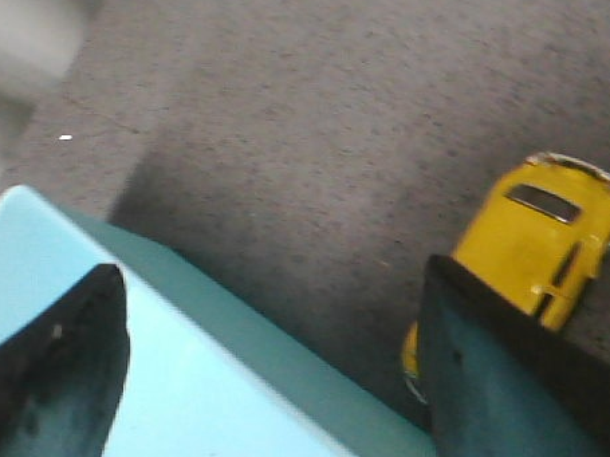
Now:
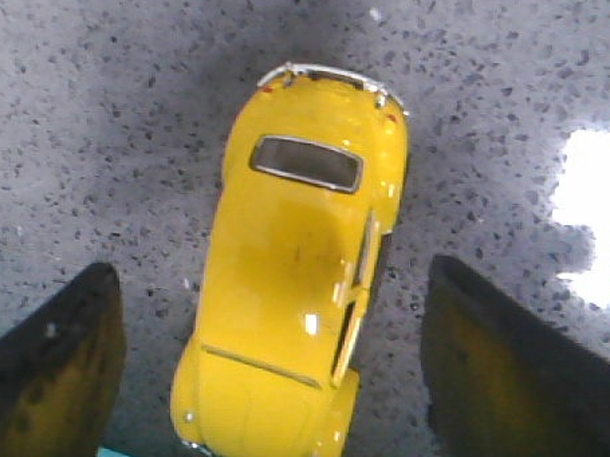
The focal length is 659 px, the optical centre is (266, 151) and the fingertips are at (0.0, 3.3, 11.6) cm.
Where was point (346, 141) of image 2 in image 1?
[575, 198]
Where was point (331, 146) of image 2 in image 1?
[564, 197]
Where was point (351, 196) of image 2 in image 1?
[568, 226]
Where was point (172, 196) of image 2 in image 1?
[442, 225]
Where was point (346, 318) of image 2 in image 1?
[543, 302]
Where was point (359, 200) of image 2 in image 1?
[572, 226]
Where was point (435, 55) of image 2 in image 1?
out of view
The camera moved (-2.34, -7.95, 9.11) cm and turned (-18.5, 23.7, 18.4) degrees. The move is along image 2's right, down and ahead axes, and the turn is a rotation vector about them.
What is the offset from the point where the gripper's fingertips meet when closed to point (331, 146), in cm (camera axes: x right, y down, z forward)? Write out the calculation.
Match in image 1: (564, 197)
Lens distortion: small
Corrected for the turn = (564, 197) rotated by (18.5, -23.7, -18.4) degrees = (247, -64)
Shift in y = -64 − 146 = -210 px
Pixels from centre = -64 − 151 = -215 px
Depth = (focal length × move down − pixels from centre × move ahead) / shift = (659 × (-7.95) − (-215) × 9.11) / (-210) = (-5239.05 − (-1958.65)) / (-210) = -3280.4 / (-210) = 15.6 cm
Right of the camera = (x − centre x) × depth / focal length = (331 − 266) × 15.6 / 659 = 1.5 cm
Down from the camera = (y − centre y) × depth / focal length = (146 − 151) × 15.6 / 659 = -0.1 cm
From the fingertips = (right, down, depth) − fingertips = (1.5, -0.1, 15.6) − (0.0, 3.3, 11.6) = (1.5, -3.4, 4.0) cm
Between the fingers? no
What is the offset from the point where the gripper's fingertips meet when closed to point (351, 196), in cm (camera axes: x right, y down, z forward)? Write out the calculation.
Match in image 1: (568, 226)
Lens distortion: small
Corrected for the turn = (568, 226) rotated by (18.5, -23.7, -18.4) degrees = (257, -37)
Shift in y = -37 − 196 = -233 px
Pixels from centre = -37 − 151 = -188 px
Depth = (focal length × move down − pixels from centre × move ahead) / shift = (659 × (-7.95) − (-188) × 9.11) / (-233) = (-5239.05 − (-1712.68)) / (-233) = -3526.37 / (-233) = 15.1 cm
Right of the camera = (x − centre x) × depth / focal length = (351 − 266) × 15.1 / 659 = 1.9 cm
Down from the camera = (y − centre y) × depth / focal length = (196 − 151) × 15.1 / 659 = 1.0 cm
From the fingertips = (right, down, depth) − fingertips = (1.9, 1.0, 15.1) − (0.0, 3.3, 11.6) = (1.9, -2.3, 3.5) cm
Between the fingers? no
